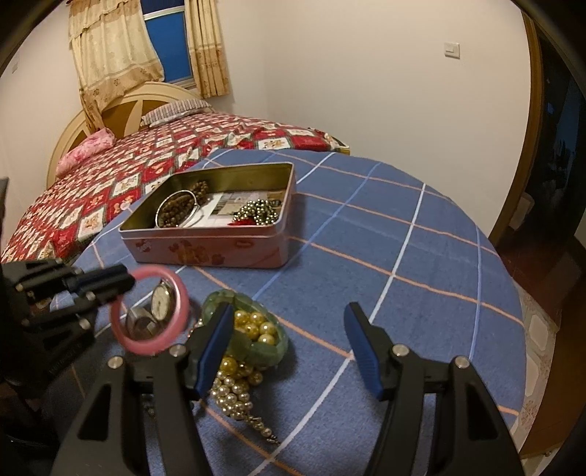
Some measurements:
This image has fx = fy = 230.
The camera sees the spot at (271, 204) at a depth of 27.1 centimetres.
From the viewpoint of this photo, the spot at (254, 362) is 12.3 centimetres away.
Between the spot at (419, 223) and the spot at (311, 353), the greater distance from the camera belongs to the spot at (419, 223).
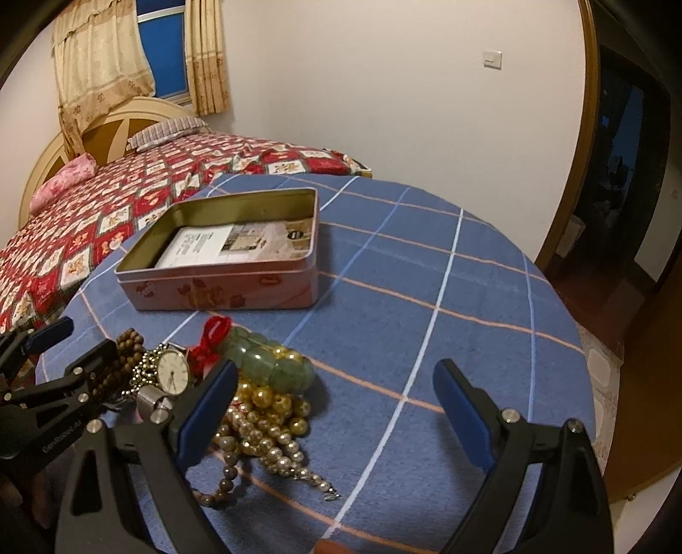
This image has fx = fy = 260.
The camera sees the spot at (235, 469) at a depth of 10.6 centimetres.
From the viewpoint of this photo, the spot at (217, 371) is 9.4 centimetres away.
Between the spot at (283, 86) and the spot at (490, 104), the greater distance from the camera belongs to the spot at (283, 86).
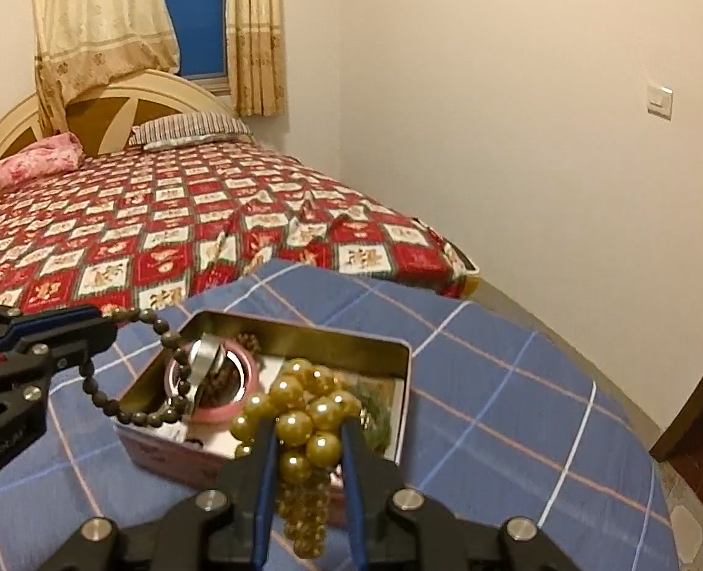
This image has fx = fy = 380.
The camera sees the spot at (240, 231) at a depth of 58.6 centimetres.
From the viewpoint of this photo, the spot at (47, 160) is 128.9 centimetres away.
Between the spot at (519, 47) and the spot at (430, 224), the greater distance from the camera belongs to the spot at (430, 224).
